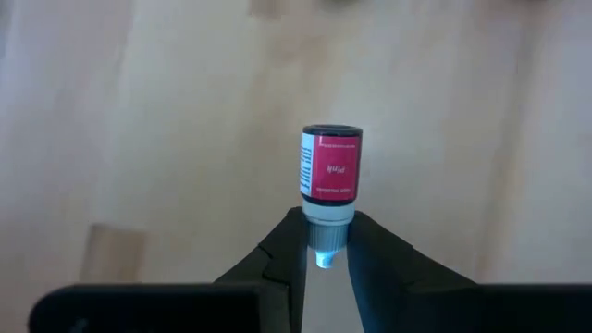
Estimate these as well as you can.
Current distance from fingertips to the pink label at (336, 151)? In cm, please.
I estimate 3.2 centimetres.
